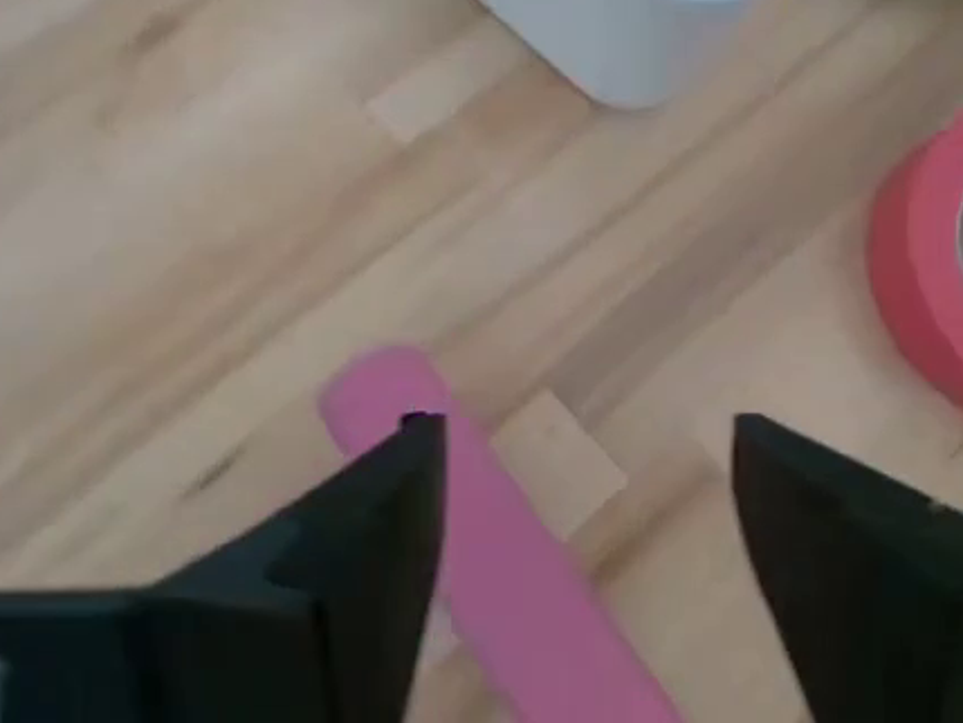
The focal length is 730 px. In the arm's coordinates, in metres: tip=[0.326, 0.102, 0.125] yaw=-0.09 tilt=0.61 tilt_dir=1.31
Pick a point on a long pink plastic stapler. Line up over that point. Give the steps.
Long pink plastic stapler: at (479, 533)
Spot straight below the gripper: (512, 485)
Offset right in the picture ≈ -0.014 m
Offset up in the picture ≈ -0.014 m
Picture right, in the arm's axes = (cos(yaw), sin(yaw)) = (cos(-0.09), sin(-0.09)) = (0.996, -0.090)
Picture up, in the arm's axes = (-sin(yaw), cos(yaw)) = (0.090, 0.996)
Move = offset right × picture right + offset up × picture up = -0.014 × (0.996, -0.090) + (-0.014) × (0.090, 0.996) = (-0.015, -0.013) m
Target = tip + move = (0.326, 0.102) + (-0.015, -0.013) = (0.311, 0.089) m
Length of the move = √((-0.015)² + (-0.013)²) = 0.01985 m
Already lined up (within 0.02 m)? 0.01985 < 0.02, so yes
